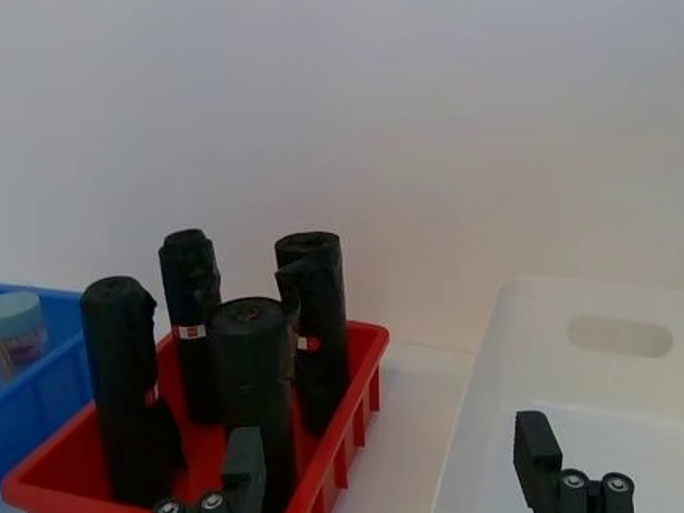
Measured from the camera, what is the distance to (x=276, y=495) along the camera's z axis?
1.228 ft

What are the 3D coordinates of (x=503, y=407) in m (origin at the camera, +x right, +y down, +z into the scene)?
(0.133, 0.124, 0.500)

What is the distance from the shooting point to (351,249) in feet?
1.988

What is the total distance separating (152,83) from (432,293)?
1.118 feet

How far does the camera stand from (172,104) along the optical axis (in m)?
0.609

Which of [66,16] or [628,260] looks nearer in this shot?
[628,260]

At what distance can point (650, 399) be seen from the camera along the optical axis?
0.479m

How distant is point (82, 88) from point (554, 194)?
18.71 inches

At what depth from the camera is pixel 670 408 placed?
0.473 m

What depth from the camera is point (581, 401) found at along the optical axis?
500 mm

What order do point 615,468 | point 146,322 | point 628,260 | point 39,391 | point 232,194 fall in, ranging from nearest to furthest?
point 146,322, point 615,468, point 39,391, point 628,260, point 232,194

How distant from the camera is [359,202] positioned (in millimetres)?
584

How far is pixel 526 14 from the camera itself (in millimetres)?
474

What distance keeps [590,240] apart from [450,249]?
0.125 metres

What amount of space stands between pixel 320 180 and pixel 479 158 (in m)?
0.153

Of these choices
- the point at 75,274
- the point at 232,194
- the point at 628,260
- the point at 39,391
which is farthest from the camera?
the point at 75,274

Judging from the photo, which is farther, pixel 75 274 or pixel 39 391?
pixel 75 274

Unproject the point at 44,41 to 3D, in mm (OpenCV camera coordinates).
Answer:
(-297, -216, 626)

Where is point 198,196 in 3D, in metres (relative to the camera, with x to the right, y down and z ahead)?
(-0.147, -0.062, 0.640)

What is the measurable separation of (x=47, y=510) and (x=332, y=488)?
0.172 metres

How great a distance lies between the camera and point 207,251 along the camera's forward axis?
18.34 inches

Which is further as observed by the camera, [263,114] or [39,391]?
[263,114]
